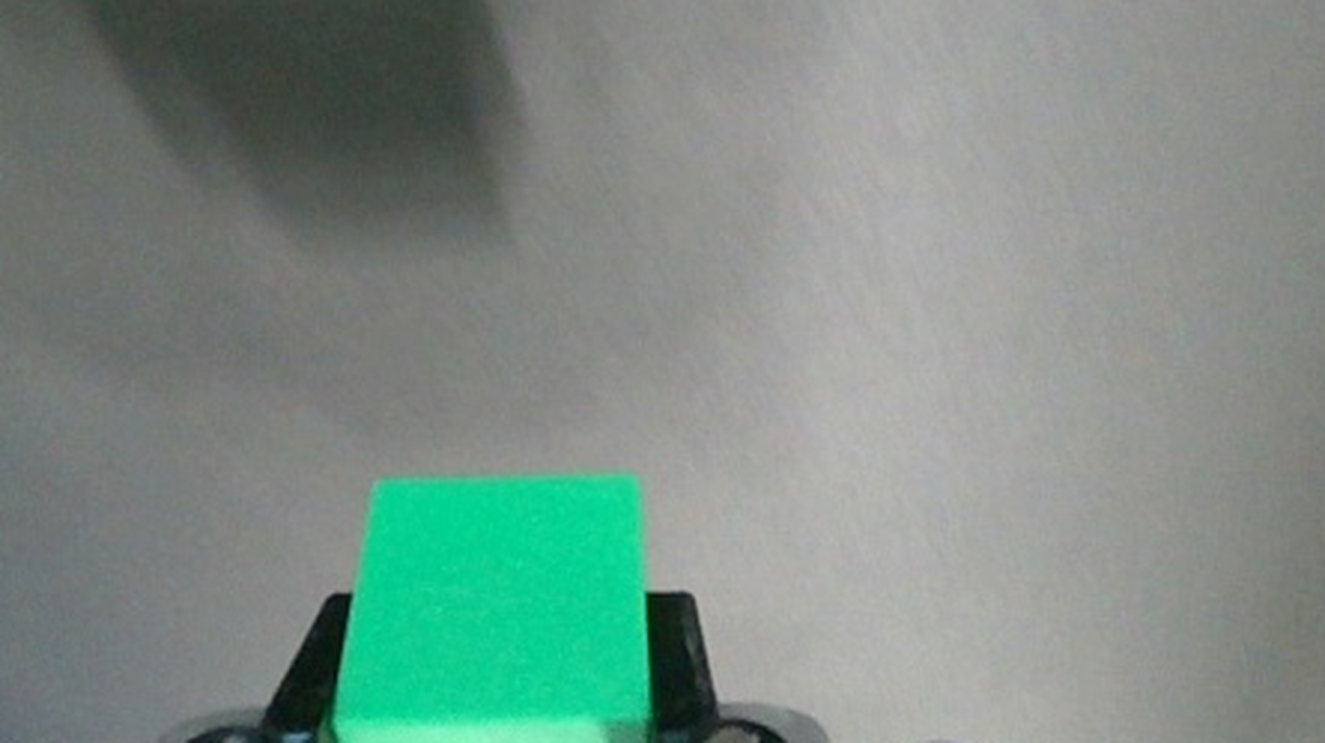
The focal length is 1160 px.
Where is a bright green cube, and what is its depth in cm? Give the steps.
Location: (493, 678)
Opposite edges: (340, 671), (645, 667)
Span in pixels = √((645 - 340)² + (671 - 667)²) = 305 px
Physical span ≈ 3.4 cm
Distance = focal length × physical span / span in pixels = 1160 × 3.4 / 305 = 12.9 cm
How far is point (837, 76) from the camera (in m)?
0.176
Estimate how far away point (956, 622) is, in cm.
27.9
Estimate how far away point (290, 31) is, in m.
0.168
